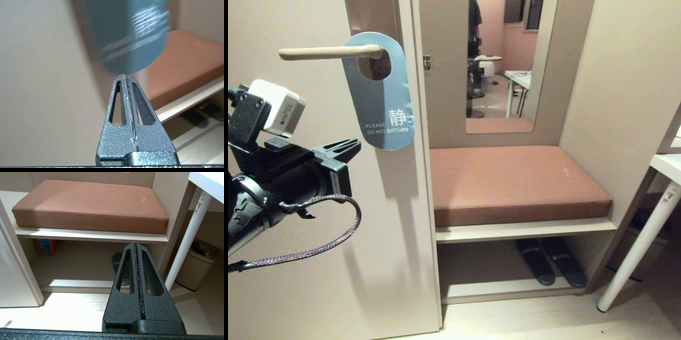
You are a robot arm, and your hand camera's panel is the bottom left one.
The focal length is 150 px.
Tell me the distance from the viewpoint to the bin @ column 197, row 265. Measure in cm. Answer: 82.7
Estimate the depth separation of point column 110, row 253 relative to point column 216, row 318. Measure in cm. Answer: 27.7
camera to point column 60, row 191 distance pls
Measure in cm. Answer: 79.6
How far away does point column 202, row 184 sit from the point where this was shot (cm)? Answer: 41.4
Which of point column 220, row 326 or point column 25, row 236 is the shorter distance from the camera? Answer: point column 25, row 236
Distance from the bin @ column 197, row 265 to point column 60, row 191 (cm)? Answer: 85.2
